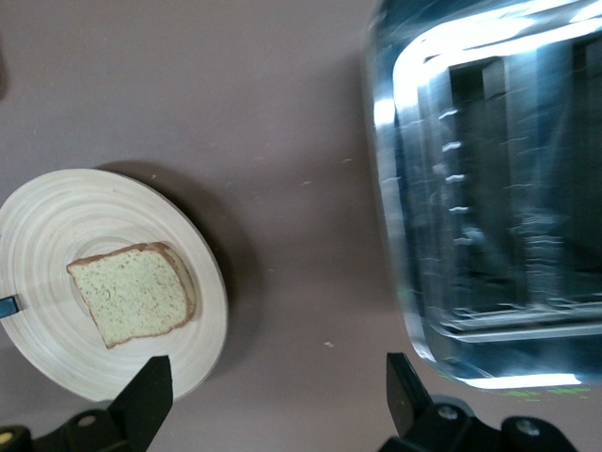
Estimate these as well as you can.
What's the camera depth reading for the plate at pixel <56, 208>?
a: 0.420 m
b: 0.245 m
a
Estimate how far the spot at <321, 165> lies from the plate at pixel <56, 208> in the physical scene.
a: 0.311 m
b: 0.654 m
a
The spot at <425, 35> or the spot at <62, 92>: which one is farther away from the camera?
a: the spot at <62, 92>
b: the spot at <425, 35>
a
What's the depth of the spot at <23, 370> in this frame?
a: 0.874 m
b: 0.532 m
b
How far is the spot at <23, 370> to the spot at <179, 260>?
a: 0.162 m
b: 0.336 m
b
